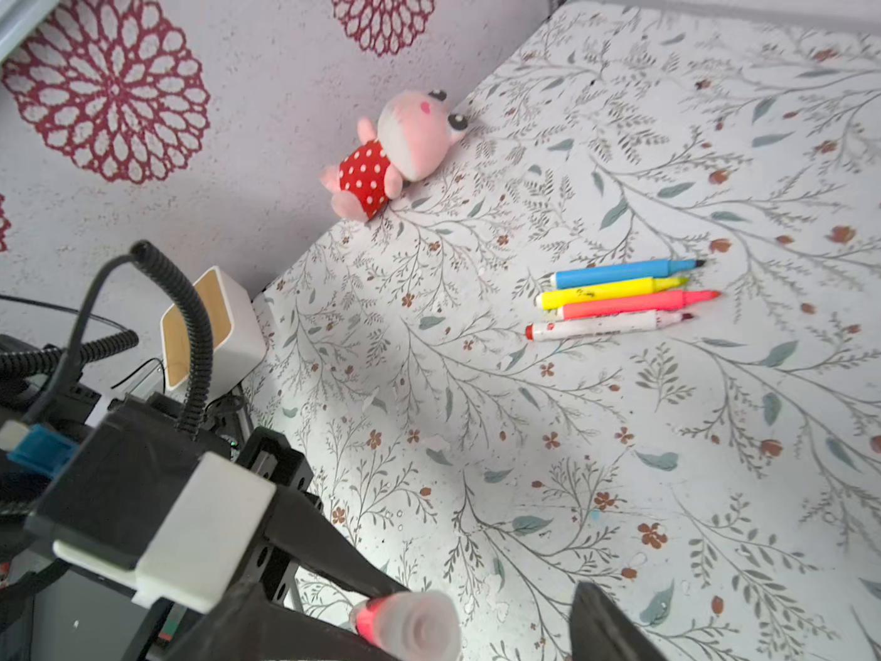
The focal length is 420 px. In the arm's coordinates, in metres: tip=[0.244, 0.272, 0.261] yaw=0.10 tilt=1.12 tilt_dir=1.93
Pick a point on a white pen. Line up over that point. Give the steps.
White pen: at (644, 320)
Where the gripper would land: (427, 609)
Offset right in the image ≈ 0.093 m
Offset up in the image ≈ 0.208 m
Image right, in the arm's axes = (cos(yaw), sin(yaw)) = (cos(0.10), sin(0.10)) = (0.995, 0.100)
Image up, in the arm's axes = (-sin(yaw), cos(yaw)) = (-0.100, 0.995)
Move = offset right * image right + offset up * image up = 0.093 * (0.995, 0.100) + 0.208 * (-0.100, 0.995) = (0.072, 0.216) m
Target = tip + move = (0.244, 0.272) + (0.072, 0.216) = (0.316, 0.488) m
Distance to move = sqrt(0.072^2 + 0.216^2) = 0.228 m
Lined up already (within 0.02 m)? 0.228 >= 0.02, so no
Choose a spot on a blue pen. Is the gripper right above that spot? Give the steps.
Blue pen: at (594, 275)
Where the gripper would land: (427, 609)
Offset right in the image ≈ 0.067 m
Offset up in the image ≈ 0.264 m
Image right, in the arm's axes = (cos(yaw), sin(yaw)) = (cos(0.10), sin(0.10)) = (0.995, 0.100)
Image up, in the arm's axes = (-sin(yaw), cos(yaw)) = (-0.100, 0.995)
Move = offset right * image right + offset up * image up = 0.067 * (0.995, 0.100) + 0.264 * (-0.100, 0.995) = (0.040, 0.269) m
Target = tip + move = (0.244, 0.272) + (0.040, 0.269) = (0.284, 0.541) m
Distance to move = sqrt(0.040^2 + 0.269^2) = 0.272 m
Lined up (within 0.02 m)? 0.272 >= 0.02, so no
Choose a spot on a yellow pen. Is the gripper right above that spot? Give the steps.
Yellow pen: at (553, 299)
Where the gripper would land: (427, 609)
Offset right in the image ≈ 0.028 m
Offset up in the image ≈ 0.255 m
Image right, in the arm's axes = (cos(yaw), sin(yaw)) = (cos(0.10), sin(0.10)) = (0.995, 0.100)
Image up, in the arm's axes = (-sin(yaw), cos(yaw)) = (-0.100, 0.995)
Move = offset right * image right + offset up * image up = 0.028 * (0.995, 0.100) + 0.255 * (-0.100, 0.995) = (0.002, 0.257) m
Target = tip + move = (0.244, 0.272) + (0.002, 0.257) = (0.246, 0.529) m
Distance to move = sqrt(0.002^2 + 0.257^2) = 0.257 m
Lined up (within 0.02 m)? 0.257 >= 0.02, so no
